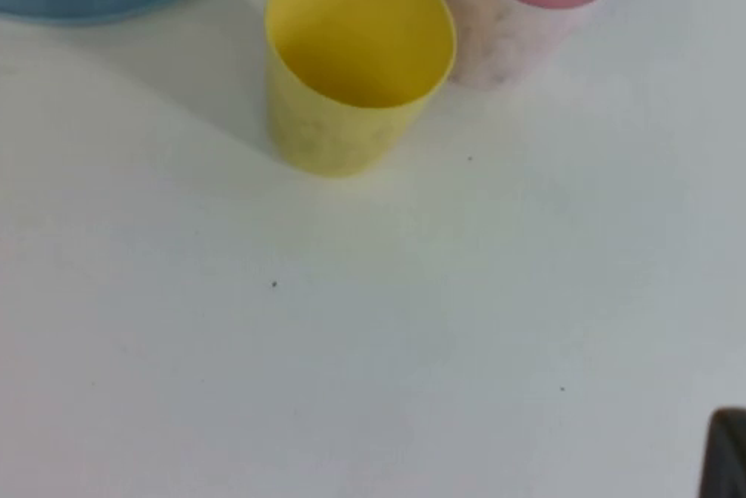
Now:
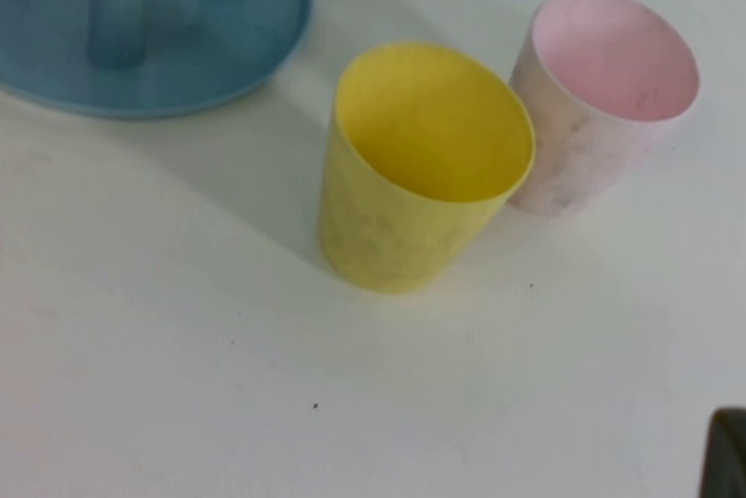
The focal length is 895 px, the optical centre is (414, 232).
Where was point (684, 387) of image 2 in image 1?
[609, 244]
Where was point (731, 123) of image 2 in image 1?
out of view
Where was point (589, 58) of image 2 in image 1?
out of view
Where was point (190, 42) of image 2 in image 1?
out of view
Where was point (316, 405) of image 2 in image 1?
[273, 283]
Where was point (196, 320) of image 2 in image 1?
[162, 215]
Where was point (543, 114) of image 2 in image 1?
[470, 5]
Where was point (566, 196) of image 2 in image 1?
[500, 74]
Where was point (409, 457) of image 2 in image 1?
[359, 323]
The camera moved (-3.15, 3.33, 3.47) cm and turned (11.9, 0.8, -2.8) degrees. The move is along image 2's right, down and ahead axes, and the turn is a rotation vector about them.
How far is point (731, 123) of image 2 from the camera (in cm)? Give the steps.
Same point in image 1: out of view, so can't triangulate
Estimated depth ≈ 50.7 cm
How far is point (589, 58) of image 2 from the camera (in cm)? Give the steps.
Same point in image 1: out of view, so can't triangulate
Estimated depth ≈ 41.8 cm
